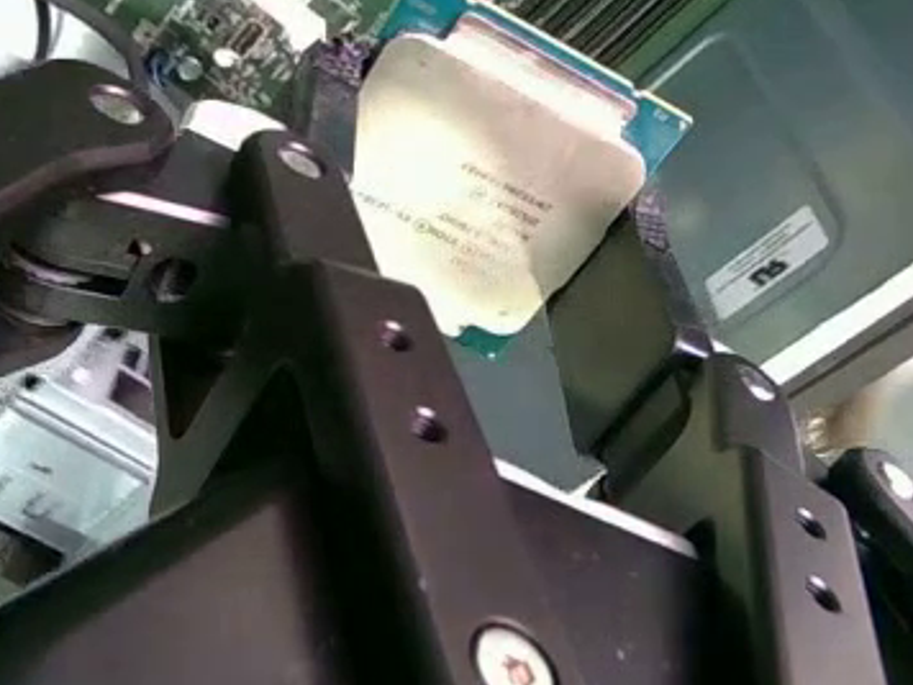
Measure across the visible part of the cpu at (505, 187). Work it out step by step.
Physical span: about 4.2 cm
Edge pixels: (357, 100), (598, 242)
Apparent span = sqrt((598 - 357)^2 + (242 - 100)^2) = 280 px
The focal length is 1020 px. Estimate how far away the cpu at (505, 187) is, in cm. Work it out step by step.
Distance from the camera = focal length * physical span / apparent span = 1020 * 4.2 / 280 = 15.3 cm
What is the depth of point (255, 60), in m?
0.330
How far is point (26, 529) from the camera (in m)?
0.341
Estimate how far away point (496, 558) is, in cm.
7.0
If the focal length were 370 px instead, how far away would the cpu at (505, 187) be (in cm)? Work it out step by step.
Distance from the camera = focal length * physical span / apparent span = 370 * 4.2 / 280 = 5.5 cm
